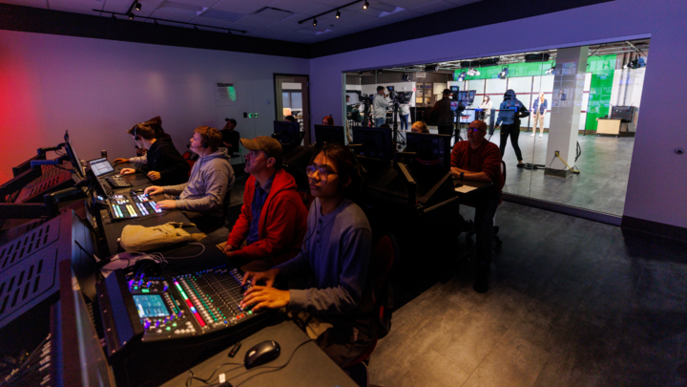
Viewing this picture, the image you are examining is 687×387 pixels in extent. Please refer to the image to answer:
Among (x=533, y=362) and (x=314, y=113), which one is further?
(x=314, y=113)

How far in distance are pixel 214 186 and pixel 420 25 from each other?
16.6ft

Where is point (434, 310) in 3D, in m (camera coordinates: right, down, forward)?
(0.73, 0.94, 2.61)

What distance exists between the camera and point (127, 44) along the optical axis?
5988mm

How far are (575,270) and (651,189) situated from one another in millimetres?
1774

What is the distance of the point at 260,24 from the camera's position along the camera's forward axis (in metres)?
6.33

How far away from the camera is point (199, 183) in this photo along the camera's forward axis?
115 inches

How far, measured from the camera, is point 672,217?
3740 millimetres

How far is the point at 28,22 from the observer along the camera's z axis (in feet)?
16.8

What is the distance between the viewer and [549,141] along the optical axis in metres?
5.89

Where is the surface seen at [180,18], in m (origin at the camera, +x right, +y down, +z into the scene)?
(-2.97, -3.18, 5.91)

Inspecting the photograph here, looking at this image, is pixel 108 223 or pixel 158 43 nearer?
pixel 108 223

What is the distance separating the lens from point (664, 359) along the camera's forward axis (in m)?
2.06

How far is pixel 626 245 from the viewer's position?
12.0 ft

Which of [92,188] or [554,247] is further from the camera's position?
[554,247]

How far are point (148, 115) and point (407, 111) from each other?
5559mm

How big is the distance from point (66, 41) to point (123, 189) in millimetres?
4196

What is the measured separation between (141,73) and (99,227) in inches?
218

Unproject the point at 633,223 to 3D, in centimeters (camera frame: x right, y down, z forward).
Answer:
(360, 37, 403)

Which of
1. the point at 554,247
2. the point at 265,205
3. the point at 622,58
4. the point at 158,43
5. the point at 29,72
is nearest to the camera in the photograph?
the point at 265,205

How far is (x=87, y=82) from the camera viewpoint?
5711 millimetres

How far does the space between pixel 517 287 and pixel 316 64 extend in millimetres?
7369

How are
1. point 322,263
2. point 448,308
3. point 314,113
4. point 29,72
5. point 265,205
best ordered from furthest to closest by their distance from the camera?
point 314,113 → point 29,72 → point 448,308 → point 265,205 → point 322,263
